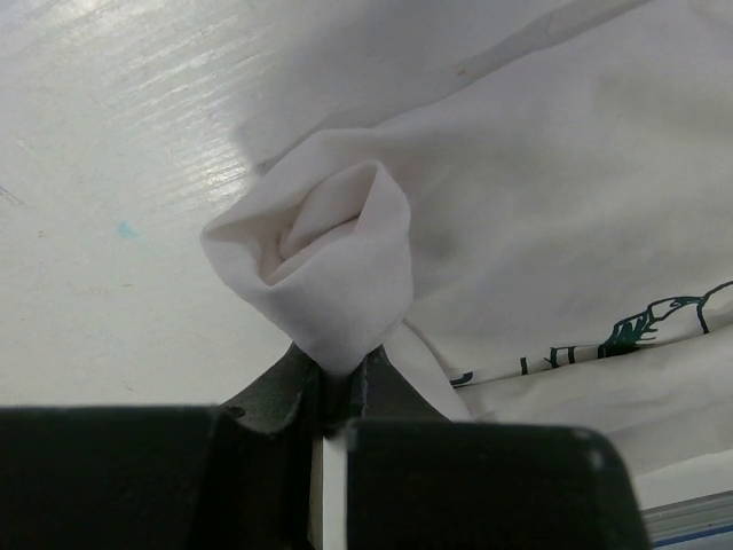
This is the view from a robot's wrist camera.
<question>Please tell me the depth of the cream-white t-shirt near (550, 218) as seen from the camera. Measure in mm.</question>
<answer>139 mm</answer>
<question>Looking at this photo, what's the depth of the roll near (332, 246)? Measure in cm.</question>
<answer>12.0 cm</answer>
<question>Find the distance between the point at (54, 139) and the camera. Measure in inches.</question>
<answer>4.4 in</answer>
